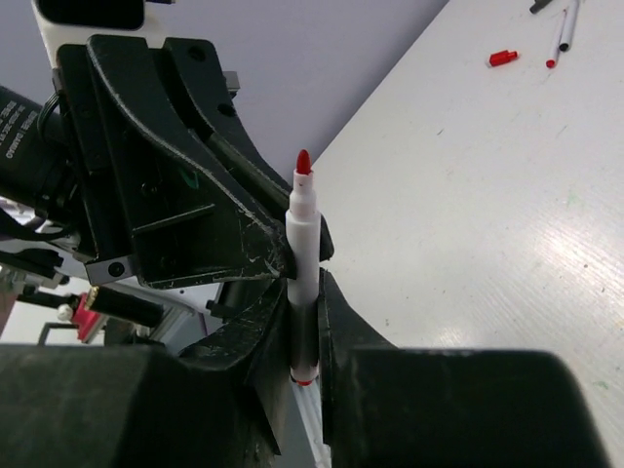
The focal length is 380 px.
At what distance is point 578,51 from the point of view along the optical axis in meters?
0.445

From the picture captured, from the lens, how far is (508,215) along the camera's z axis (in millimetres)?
426

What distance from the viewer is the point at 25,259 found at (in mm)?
418

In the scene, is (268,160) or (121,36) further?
(268,160)

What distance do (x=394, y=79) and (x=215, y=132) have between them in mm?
630

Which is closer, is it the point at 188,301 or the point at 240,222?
the point at 240,222

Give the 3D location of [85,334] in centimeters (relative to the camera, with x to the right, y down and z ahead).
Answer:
(-82.6, 36.2, 133.5)

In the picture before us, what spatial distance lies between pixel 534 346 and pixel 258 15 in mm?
607

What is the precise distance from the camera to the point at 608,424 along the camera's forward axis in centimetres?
29.4

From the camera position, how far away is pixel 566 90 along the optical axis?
43.6 cm

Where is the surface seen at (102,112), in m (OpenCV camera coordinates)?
(-0.082, -0.045, 0.144)

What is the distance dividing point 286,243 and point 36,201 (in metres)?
0.173

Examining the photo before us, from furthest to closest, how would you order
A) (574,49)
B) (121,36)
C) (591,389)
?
(574,49) → (591,389) → (121,36)

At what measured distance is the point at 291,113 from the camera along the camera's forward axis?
2.385ft

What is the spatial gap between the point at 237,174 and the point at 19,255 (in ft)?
1.355

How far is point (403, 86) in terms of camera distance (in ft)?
2.179

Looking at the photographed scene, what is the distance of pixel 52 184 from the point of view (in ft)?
0.658

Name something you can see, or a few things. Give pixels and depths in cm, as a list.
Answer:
- red cap (502, 58): 51.3 cm
- table (468, 253): 44.2 cm
- pen (301, 239): 9.9 cm
